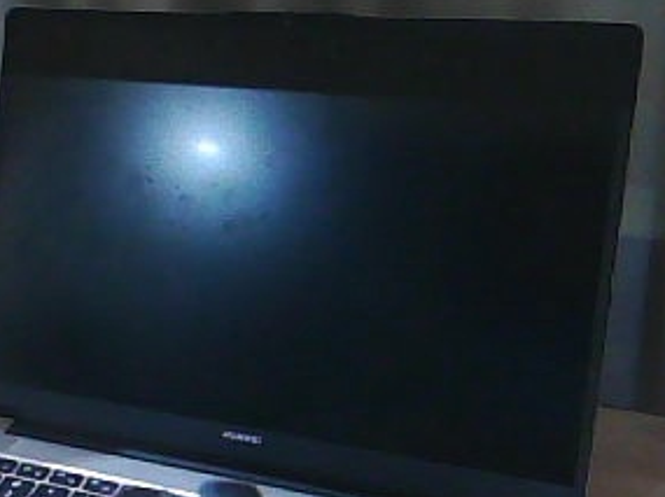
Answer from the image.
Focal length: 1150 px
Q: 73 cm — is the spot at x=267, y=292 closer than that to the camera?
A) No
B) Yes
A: B
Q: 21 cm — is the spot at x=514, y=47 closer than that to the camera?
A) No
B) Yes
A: A
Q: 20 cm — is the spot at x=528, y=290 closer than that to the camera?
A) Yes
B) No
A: B
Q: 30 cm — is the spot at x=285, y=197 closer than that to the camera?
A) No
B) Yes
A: A
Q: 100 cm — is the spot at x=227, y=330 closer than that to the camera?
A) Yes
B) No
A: A
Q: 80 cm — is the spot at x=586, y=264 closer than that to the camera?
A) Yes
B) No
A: A
